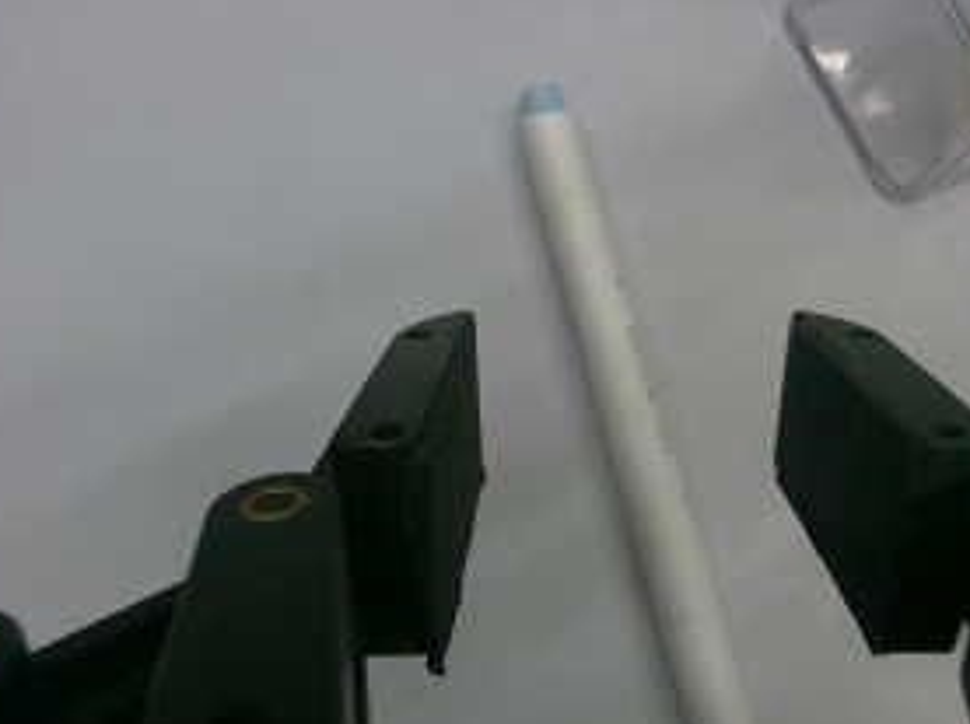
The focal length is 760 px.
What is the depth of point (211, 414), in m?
0.161
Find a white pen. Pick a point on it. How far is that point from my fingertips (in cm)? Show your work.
Where the fingertips would meet: at (645, 422), depth ≈ 11.2 cm
White pen: at (663, 522), depth ≈ 15.3 cm
Forward = object depth - fingertip depth = 15.3 - 11.2 = 4.1 cm
Right of the fingertips ≈ 0.7 cm
Down from the fingertips ≈ 2.1 cm
Straight-line distance = sqrt(forward^2 + right^2 + down^2) = sqrt(4.1^2 + 0.7^2 + 2.1^2) = 4.7 cm
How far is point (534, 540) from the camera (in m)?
0.160
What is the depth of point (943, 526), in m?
0.074
